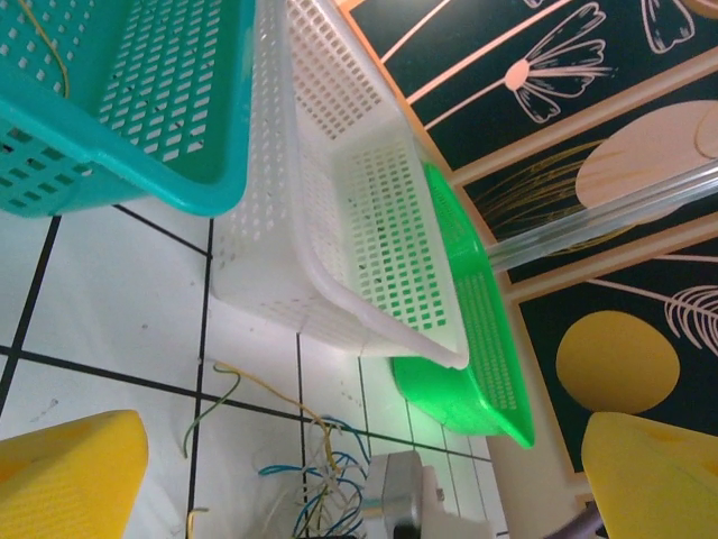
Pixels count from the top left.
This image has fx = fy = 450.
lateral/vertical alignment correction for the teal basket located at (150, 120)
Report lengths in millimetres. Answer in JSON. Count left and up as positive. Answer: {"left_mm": 109, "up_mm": 41}
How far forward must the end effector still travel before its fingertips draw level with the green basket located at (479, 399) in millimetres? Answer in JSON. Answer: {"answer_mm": 268}
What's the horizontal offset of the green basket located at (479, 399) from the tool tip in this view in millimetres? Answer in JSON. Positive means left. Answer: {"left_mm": -118}
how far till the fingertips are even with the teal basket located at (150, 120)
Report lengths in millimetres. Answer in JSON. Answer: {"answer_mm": 169}
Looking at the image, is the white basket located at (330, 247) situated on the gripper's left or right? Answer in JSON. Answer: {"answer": "left"}
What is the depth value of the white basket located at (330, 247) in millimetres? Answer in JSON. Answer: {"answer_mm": 473}
